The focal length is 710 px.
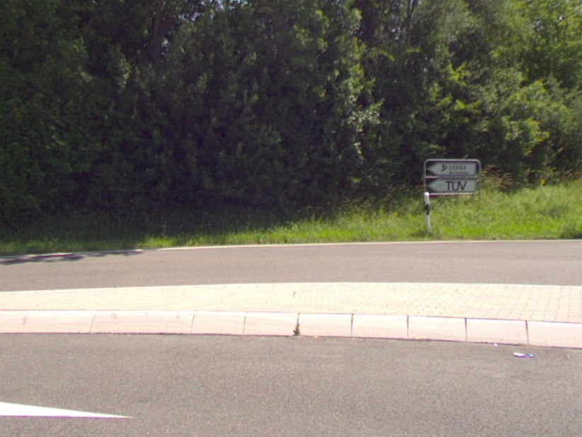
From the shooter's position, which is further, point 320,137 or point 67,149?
point 320,137

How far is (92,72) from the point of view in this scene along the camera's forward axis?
1946 cm

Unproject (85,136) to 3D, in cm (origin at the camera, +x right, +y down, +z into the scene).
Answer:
(-525, -200, 1758)

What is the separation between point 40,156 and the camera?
16829 mm

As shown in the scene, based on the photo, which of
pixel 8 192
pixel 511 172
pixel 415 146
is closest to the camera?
pixel 8 192

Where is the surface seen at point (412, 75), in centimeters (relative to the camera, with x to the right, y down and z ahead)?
(355, -411, 2107)

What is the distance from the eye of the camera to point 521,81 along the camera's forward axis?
74.1 ft

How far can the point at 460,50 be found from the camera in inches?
859

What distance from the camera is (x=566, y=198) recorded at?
20267 millimetres

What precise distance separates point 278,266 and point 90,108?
8.17m

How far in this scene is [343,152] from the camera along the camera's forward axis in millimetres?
19326

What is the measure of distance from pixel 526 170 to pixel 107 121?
12637 millimetres

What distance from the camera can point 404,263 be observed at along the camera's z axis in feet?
40.3

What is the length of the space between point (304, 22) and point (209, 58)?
2638mm

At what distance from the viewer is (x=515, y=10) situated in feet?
73.1

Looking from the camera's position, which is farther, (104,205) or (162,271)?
(104,205)

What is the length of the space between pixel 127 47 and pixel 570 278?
43.5 feet

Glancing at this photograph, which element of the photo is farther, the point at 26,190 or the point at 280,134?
the point at 280,134

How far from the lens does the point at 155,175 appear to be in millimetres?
17375

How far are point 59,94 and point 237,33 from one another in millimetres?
5154

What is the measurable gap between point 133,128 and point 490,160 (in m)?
10.6

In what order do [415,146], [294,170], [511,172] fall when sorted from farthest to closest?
1. [511,172]
2. [415,146]
3. [294,170]

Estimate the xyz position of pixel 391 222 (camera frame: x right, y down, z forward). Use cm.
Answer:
(256, 7, 1877)
